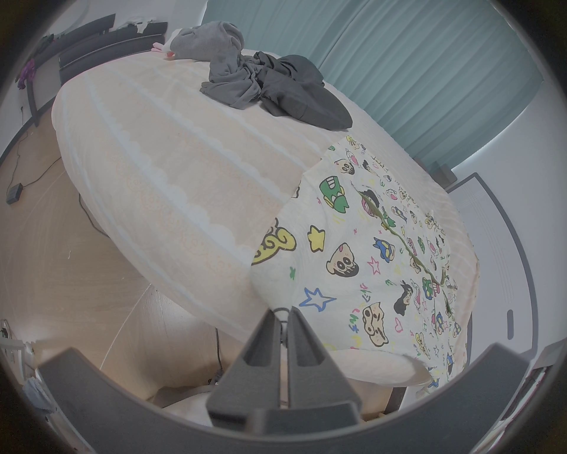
Measured from the camera, the spot at x=160, y=335 is 33 centimetres away.
Between the spot at x=412, y=136 and the spot at x=277, y=158, the one closer to the camera is the spot at x=277, y=158.
Weighing the spot at x=380, y=103 against the spot at x=224, y=146 for camera distance, the nearer is the spot at x=224, y=146.
